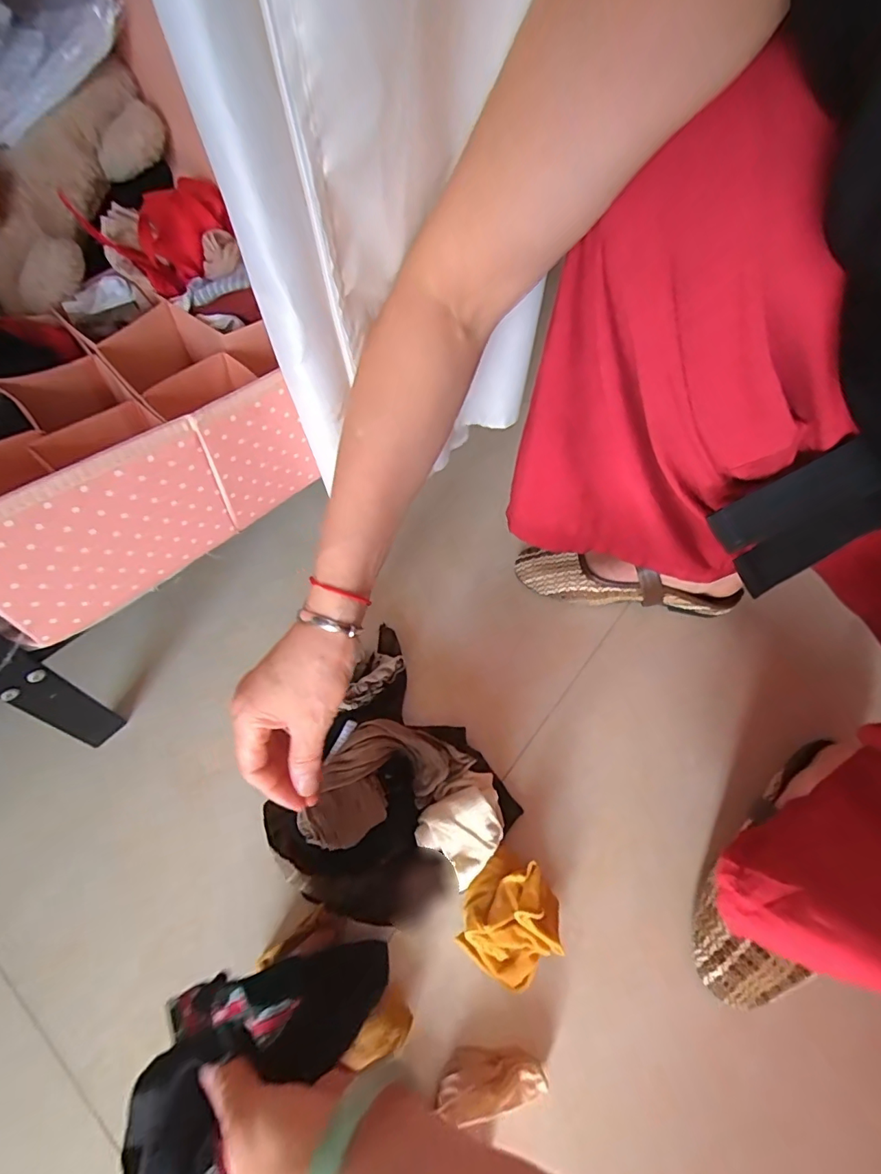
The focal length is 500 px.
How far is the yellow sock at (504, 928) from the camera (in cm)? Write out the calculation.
Opposite edges: (484, 868), (563, 954)
Physical size ≈ 8.7 cm
Apparent size = sqrt((563 - 484)^2 + (954 - 868)^2) = 117 px
Distance from the camera = focal length * physical size / apparent size = 500 * 8.7 / 117 = 37.2 cm
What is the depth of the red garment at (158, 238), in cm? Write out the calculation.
Opposite edges: (64, 204), (225, 205)
Physical size ≈ 12.8 cm
Apparent size = sqrt((225 - 64)^2 + (205 - 204)^2) = 161 px
Distance from the camera = focal length * physical size / apparent size = 500 * 12.8 / 161 = 39.8 cm
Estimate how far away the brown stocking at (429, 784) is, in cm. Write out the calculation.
Opposite edges: (304, 835), (463, 753)
Physical size ≈ 14.4 cm
Apparent size = sqrt((463 - 304)^2 + (835 - 753)^2) = 179 px
Distance from the camera = focal length * physical size / apparent size = 500 * 14.4 / 179 = 40.2 cm
